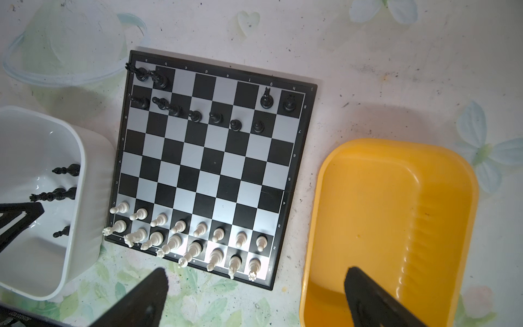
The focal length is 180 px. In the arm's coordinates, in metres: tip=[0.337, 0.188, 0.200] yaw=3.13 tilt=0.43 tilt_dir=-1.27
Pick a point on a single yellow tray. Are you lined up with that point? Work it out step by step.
Single yellow tray: pixel (395, 197)
Spot straight below the gripper: (271, 202)
Offset right in the image ≈ 0.174 m
Offset up in the image ≈ 0.008 m
Image right, in the arm's axes = (cos(yaw), sin(yaw)) = (cos(3.13), sin(3.13)) = (-1.000, 0.012)
Image up, in the arm's axes = (-sin(yaw), cos(yaw)) = (-0.012, -1.000)
Move = offset right × image right + offset up × image up = 0.174 × (-1.000, 0.012) + 0.008 × (-0.012, -1.000) = (-0.174, -0.006) m
Target = tip + move = (0.337, 0.188) + (-0.174, -0.006) = (0.163, 0.182) m
Distance to move = √((-0.174)² + (-0.006)²) = 0.174 m
Lined up (within 0.02 m)? 0.174 ≥ 0.02, so no
